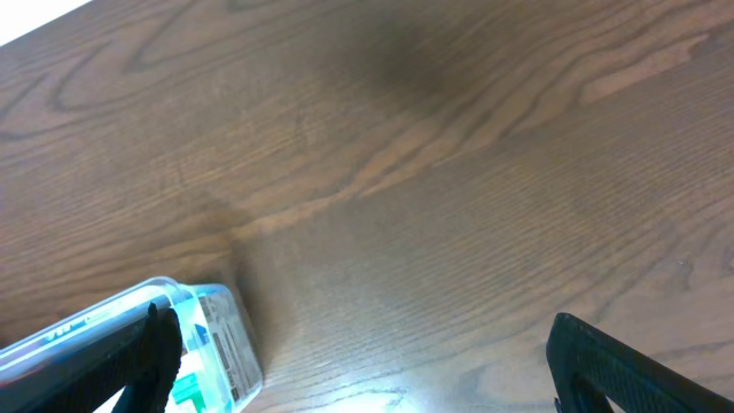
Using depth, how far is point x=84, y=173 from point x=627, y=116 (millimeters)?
558 mm

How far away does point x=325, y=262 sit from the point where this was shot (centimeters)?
35.8 cm

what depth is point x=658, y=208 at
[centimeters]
31.8 cm

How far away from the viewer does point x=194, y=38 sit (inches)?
16.2 in

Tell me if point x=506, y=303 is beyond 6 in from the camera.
yep

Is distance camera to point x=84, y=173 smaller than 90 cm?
yep

